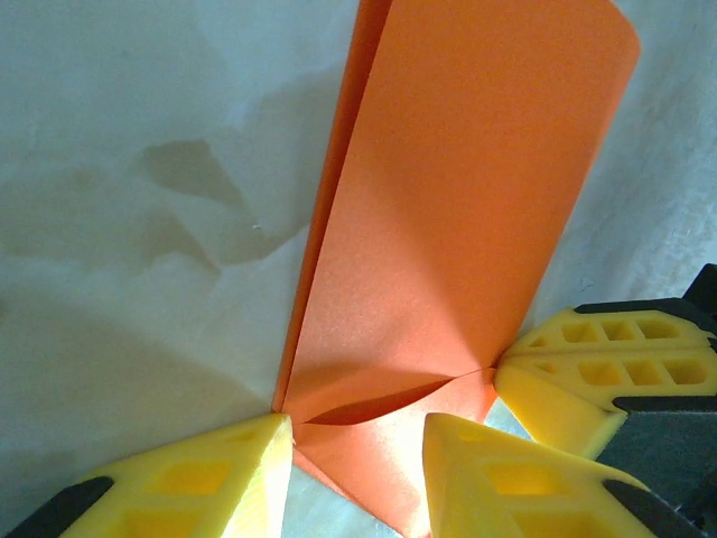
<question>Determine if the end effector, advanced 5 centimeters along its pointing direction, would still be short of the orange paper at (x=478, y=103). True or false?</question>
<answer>false</answer>
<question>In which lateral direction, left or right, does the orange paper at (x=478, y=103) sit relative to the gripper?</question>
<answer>right</answer>
